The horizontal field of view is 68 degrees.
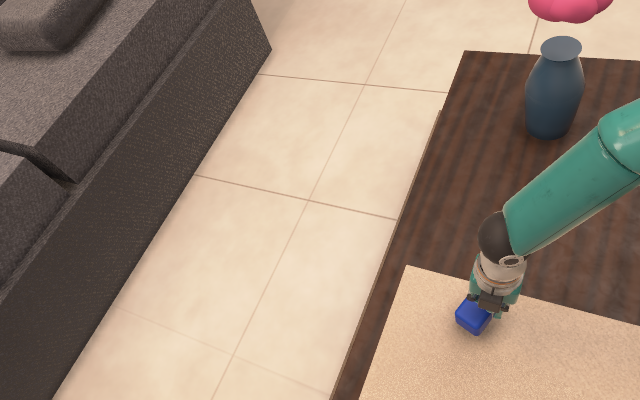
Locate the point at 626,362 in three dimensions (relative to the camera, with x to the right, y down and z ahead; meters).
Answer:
(0.492, 0.261, 0.761)

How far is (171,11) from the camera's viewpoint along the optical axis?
5.797 feet

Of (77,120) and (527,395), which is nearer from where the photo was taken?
(527,395)

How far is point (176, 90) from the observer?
181.3 centimetres

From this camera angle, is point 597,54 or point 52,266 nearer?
point 52,266

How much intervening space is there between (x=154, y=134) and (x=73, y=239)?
18.46 inches

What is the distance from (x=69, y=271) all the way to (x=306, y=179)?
0.869 m

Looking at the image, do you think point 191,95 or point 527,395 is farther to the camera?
point 191,95

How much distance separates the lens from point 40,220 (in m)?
1.470

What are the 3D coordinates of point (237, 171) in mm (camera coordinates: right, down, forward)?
(-336, -116, 1935)

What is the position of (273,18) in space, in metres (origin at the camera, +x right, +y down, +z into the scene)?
(-0.241, -0.942, 2.465)

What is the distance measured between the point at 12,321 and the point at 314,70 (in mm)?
1495

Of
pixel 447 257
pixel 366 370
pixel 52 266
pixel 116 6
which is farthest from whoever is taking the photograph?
pixel 116 6

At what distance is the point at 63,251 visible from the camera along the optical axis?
1.518 metres

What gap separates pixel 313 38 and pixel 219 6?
1.672 ft

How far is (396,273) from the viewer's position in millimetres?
1038

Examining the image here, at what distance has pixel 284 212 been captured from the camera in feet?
5.760

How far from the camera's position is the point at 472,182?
1112 mm

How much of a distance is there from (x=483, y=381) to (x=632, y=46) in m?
1.549

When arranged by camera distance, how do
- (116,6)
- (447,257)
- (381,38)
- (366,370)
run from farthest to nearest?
(381,38) → (116,6) → (447,257) → (366,370)

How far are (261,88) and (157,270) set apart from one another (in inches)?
37.04

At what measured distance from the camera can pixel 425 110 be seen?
1.842m

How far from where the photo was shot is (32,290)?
144.9 centimetres
